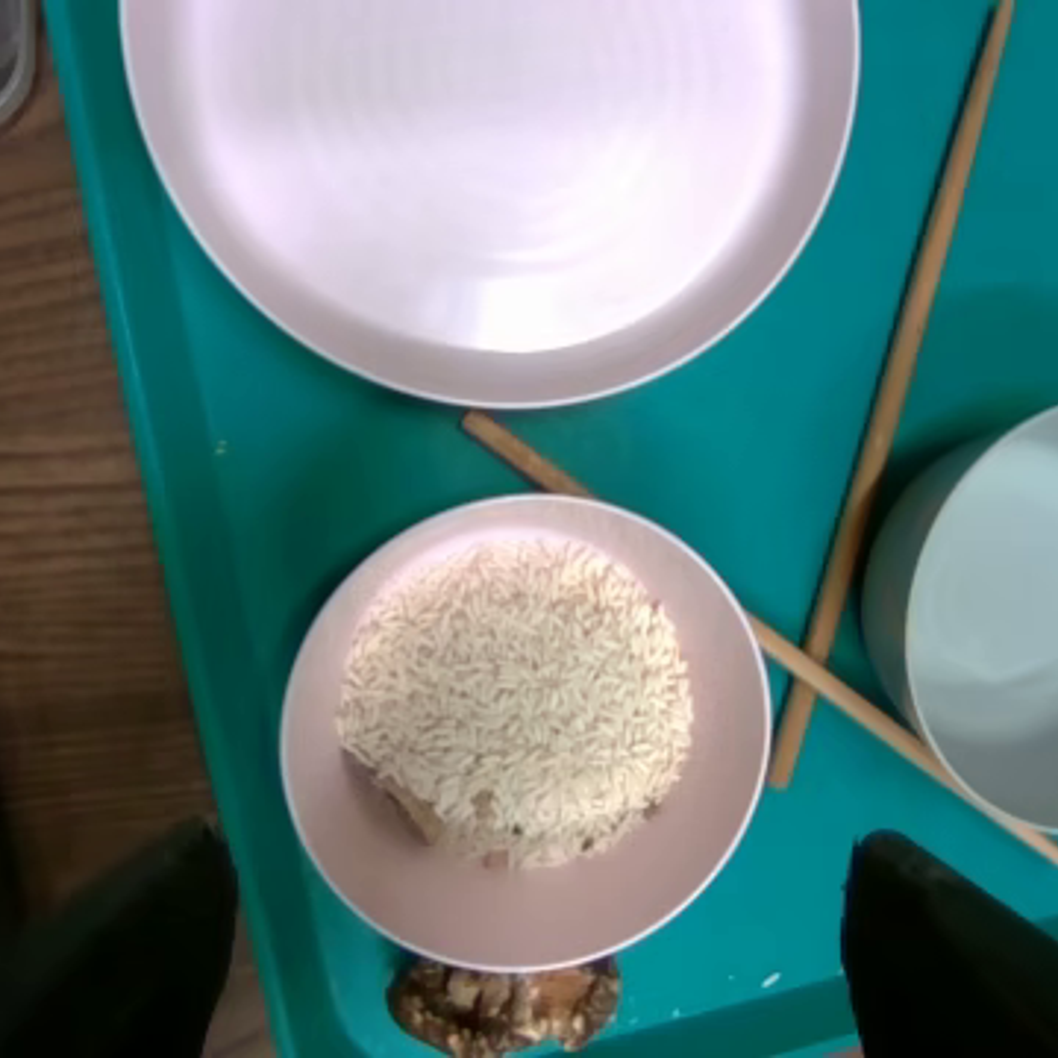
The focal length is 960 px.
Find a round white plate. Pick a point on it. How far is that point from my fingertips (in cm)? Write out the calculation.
Where the fingertips would meet: pixel (534, 869), depth ≈ 9.5 cm
Round white plate: pixel (498, 186), depth ≈ 25.7 cm
Ahead = object depth − fingertip depth = 25.7 − 9.5 = 16.2 cm
Right of the fingertips ≈ -1.1 cm
Down from the fingertips ≈ -12.6 cm
Straight-line distance = √(ahead² + right² + down²) = √(16.2² + (-1.1)² + (-12.6)²) = 20.6 cm
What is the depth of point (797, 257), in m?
0.28
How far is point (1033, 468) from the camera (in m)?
0.29
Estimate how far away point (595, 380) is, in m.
0.25
